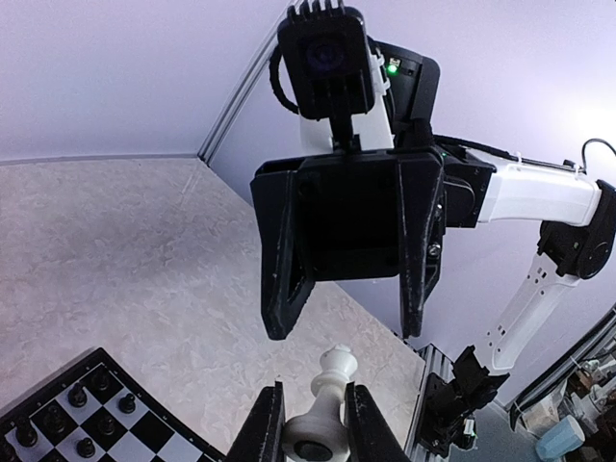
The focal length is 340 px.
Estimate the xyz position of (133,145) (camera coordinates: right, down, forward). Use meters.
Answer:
(-0.374, -0.182, 0.643)

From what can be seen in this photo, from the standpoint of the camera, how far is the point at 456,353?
0.71m

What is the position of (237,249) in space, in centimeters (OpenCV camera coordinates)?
(-12.7, 3.2, 59.4)

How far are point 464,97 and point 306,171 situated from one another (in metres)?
0.60

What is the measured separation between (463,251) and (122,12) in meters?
0.78

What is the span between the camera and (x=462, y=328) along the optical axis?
0.69 meters

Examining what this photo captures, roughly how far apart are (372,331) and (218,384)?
0.36 metres

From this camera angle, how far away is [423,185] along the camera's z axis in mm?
137

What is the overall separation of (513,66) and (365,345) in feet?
2.04

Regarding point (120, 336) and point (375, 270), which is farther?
point (120, 336)

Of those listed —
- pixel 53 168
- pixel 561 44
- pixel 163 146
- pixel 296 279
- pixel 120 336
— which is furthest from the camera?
pixel 163 146

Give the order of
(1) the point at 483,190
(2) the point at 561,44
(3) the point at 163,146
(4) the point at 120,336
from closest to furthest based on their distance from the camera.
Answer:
1. (1) the point at 483,190
2. (4) the point at 120,336
3. (2) the point at 561,44
4. (3) the point at 163,146

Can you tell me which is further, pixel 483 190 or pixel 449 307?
pixel 449 307

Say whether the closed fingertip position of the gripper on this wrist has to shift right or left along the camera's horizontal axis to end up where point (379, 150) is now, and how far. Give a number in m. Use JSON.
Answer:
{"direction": "right", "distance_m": 0.035}

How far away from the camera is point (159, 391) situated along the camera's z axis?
29.7cm

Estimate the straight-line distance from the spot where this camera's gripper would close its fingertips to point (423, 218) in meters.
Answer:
0.08

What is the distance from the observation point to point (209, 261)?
519 millimetres

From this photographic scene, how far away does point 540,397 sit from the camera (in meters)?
0.62

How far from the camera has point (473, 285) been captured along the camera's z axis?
2.190 ft

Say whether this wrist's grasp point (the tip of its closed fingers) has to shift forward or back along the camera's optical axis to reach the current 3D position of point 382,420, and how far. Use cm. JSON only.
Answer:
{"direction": "back", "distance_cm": 2.2}

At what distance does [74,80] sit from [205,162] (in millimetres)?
471

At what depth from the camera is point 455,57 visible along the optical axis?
59.3 cm

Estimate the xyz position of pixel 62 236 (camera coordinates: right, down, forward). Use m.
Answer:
(-0.322, 0.006, 0.362)

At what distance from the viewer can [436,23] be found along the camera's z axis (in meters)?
0.59

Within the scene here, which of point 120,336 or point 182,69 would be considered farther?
point 182,69

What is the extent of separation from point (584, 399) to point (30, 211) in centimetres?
156.9

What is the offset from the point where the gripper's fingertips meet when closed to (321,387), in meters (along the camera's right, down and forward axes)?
(0.003, -0.003, 0.002)
